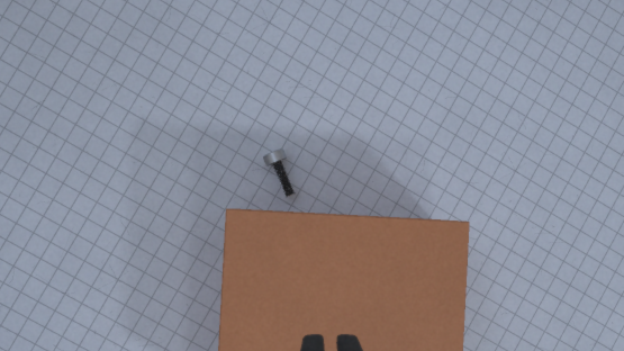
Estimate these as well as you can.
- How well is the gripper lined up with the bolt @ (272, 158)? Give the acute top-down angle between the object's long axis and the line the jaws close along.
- 67°.
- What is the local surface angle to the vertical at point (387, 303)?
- 90°.
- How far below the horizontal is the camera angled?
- 84°.
